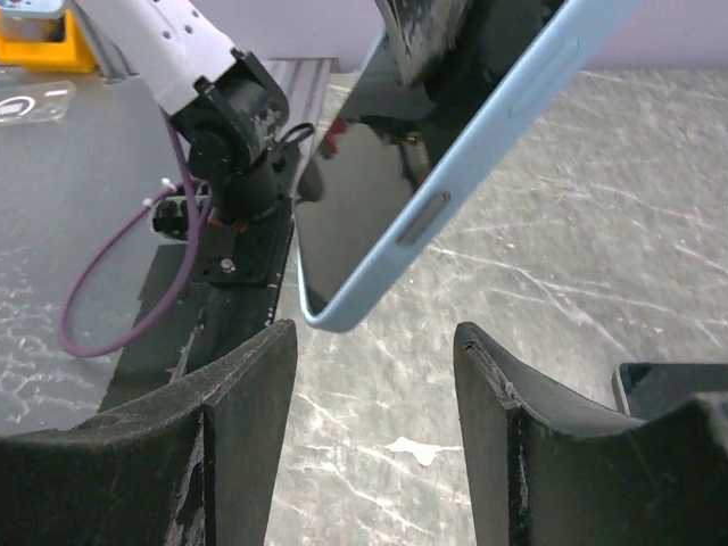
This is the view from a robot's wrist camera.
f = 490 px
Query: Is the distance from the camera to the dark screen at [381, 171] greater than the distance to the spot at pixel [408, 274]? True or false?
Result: False.
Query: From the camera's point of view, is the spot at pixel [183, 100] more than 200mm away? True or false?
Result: True.
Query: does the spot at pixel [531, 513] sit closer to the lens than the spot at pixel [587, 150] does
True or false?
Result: True.
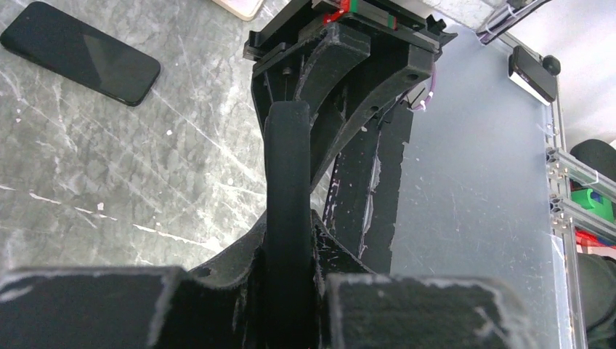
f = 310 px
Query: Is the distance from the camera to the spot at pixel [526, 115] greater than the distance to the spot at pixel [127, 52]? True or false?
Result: True.
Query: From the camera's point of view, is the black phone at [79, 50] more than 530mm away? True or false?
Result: False.
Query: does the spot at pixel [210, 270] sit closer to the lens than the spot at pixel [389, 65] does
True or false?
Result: True.
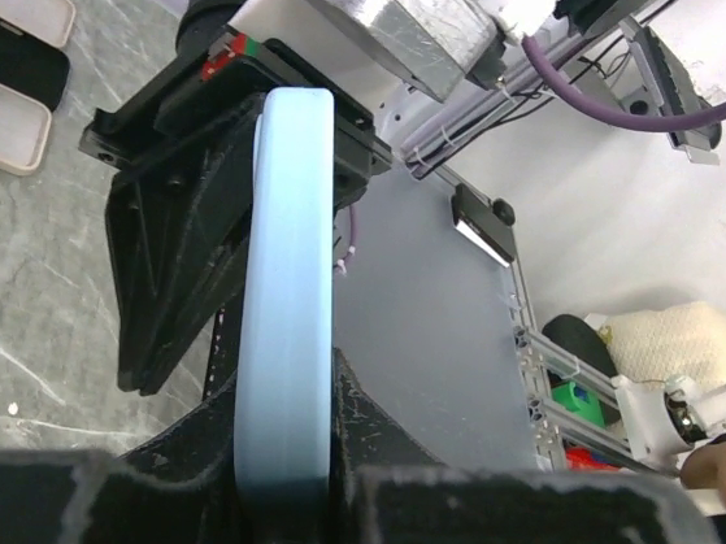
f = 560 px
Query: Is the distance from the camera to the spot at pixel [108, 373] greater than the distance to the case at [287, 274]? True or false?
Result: True.
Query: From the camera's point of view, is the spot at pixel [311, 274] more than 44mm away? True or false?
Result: True.
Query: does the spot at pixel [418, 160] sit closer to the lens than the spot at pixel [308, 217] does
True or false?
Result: False.
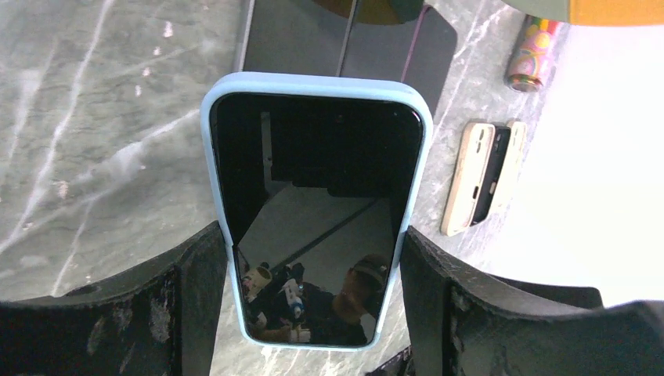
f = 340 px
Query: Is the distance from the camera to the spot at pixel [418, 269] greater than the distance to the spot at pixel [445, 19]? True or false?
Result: False.
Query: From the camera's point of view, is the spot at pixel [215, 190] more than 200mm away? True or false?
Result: False.
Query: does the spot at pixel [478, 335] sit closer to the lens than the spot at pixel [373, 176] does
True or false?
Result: True.
